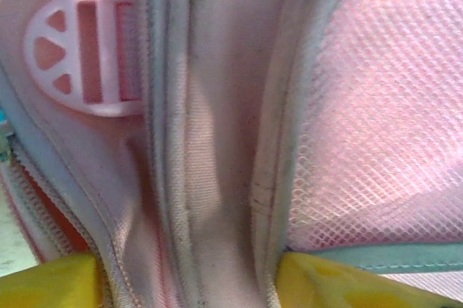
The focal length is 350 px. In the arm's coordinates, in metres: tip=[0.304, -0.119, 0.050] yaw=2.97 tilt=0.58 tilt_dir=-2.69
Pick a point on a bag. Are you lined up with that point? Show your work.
Bag: at (206, 154)
Spot straight below the gripper: (192, 270)
Gap right in the picture ≈ 0.003 m
Gap up in the picture ≈ 0.032 m
Picture right, in the arm's axes = (cos(yaw), sin(yaw)) = (cos(2.97), sin(2.97)) = (-0.985, 0.171)
Picture up, in the arm's axes = (-sin(yaw), cos(yaw)) = (-0.171, -0.985)
Move = gap right × picture right + gap up × picture up = 0.003 × (-0.985, 0.171) + 0.032 × (-0.171, -0.985) = (-0.008, -0.031) m
Goal = tip + move = (0.304, -0.119) + (-0.008, -0.031) = (0.296, -0.150) m
Length of the move = √((-0.008)² + (-0.031)²) = 0.032 m
Lined up (within 0.02 m)? 0.032 ≥ 0.02, so no
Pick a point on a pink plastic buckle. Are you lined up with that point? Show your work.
Pink plastic buckle: at (87, 52)
Spot straight below the gripper: (192, 270)
Gap right in the picture ≈ -0.023 m
Gap up in the picture ≈ 0.058 m
Picture right, in the arm's axes = (cos(yaw), sin(yaw)) = (cos(2.97), sin(2.97)) = (-0.985, 0.171)
Picture up, in the arm's axes = (-sin(yaw), cos(yaw)) = (-0.171, -0.985)
Move = gap right × picture right + gap up × picture up = -0.023 × (-0.985, 0.171) + 0.058 × (-0.171, -0.985) = (0.013, -0.061) m
Goal = tip + move = (0.304, -0.119) + (0.013, -0.061) = (0.317, -0.180) m
Length of the move = √(0.013² + (-0.061)²) = 0.062 m
Lined up (within 0.02 m)? 0.062 ≥ 0.02, so no
